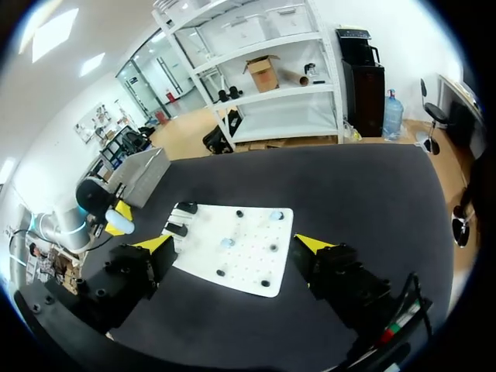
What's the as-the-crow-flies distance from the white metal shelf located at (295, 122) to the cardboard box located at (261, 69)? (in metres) 0.656 m
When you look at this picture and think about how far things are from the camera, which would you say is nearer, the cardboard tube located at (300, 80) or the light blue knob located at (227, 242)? the light blue knob
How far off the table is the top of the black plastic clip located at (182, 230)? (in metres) 0.035 m
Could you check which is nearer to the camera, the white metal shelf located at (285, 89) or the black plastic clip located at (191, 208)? the black plastic clip
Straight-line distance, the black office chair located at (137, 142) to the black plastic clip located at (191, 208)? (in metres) 2.611 m
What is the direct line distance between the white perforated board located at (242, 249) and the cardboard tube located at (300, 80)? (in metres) 1.275 m
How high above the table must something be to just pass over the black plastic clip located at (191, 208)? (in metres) 0.031 m
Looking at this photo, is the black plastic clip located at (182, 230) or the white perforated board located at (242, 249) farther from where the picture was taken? the black plastic clip
